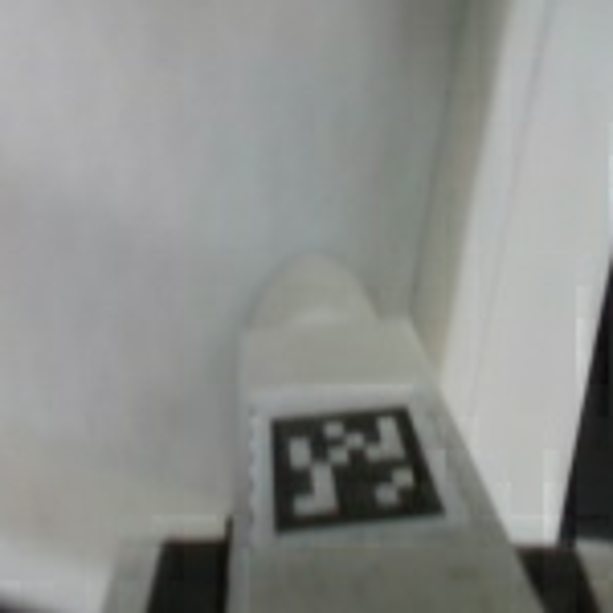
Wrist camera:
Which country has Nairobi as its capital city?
Nairobi is the capital city of Kenya.
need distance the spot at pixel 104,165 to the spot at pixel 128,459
0.037 meters.
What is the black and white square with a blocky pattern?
It is a printed fiducial marker.
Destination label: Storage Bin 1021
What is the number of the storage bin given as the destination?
Storage Bin 1021
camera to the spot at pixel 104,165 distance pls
0.135 meters.
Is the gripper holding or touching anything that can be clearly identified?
No clearly identifiable object can be seen in the gripper's grasp.
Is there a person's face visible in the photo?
No, there is not.
